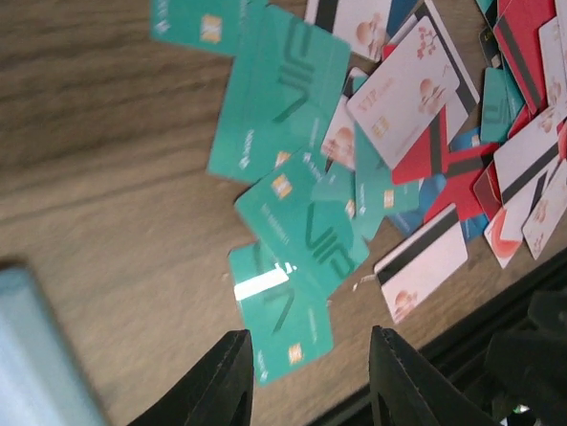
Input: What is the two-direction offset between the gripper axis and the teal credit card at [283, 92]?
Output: 15 millimeters left, 47 millimeters up.
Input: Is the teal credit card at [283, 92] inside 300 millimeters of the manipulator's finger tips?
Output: Yes.
